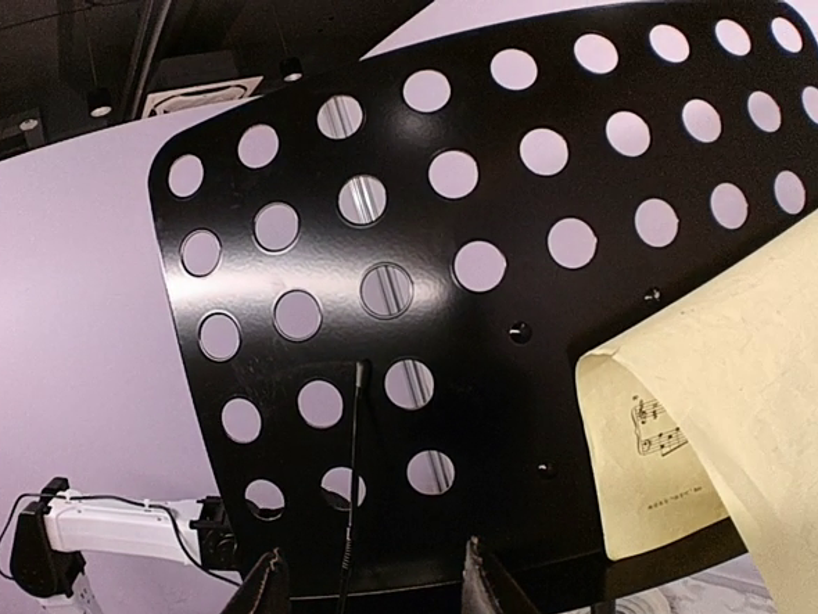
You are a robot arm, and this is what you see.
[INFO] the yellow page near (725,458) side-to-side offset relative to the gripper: 12cm to the right
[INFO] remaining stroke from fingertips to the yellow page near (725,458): 3cm
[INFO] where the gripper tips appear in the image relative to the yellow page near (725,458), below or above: below
